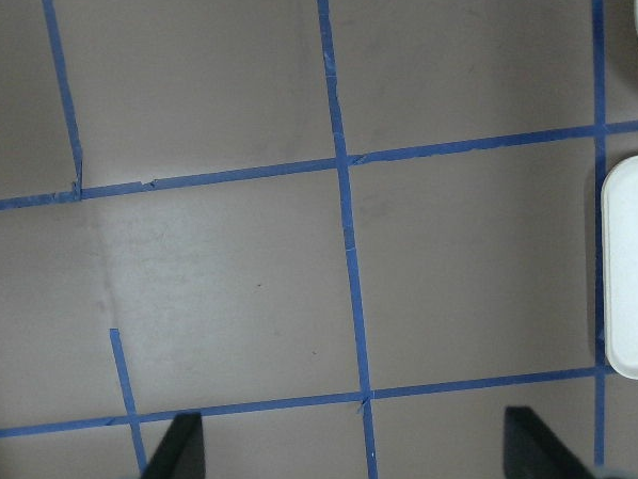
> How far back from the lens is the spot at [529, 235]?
About 476 mm.
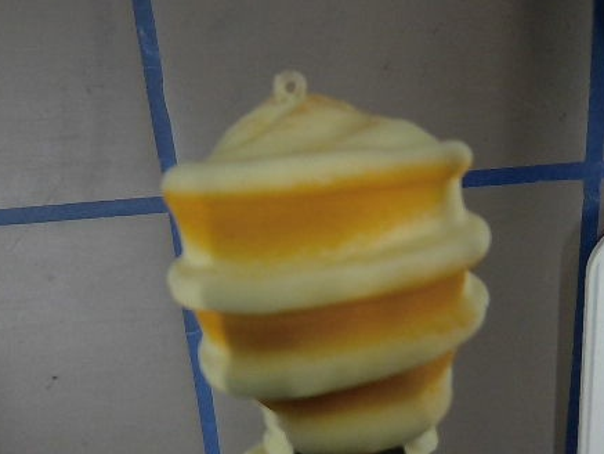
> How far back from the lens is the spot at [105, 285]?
About 387 mm.
